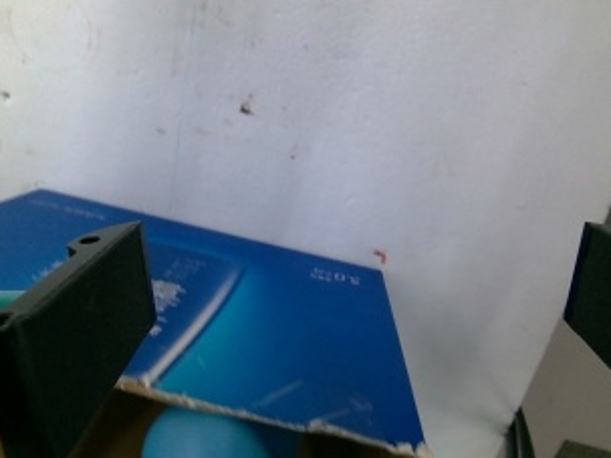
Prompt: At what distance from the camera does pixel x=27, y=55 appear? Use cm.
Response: 27.8 centimeters

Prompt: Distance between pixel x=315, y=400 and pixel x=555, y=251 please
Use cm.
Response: 22.8 centimeters

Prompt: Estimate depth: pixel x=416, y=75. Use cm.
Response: 27.3 centimeters

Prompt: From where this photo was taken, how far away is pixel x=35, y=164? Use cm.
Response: 30.0 centimeters

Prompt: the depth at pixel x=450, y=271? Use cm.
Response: 31.5 centimeters

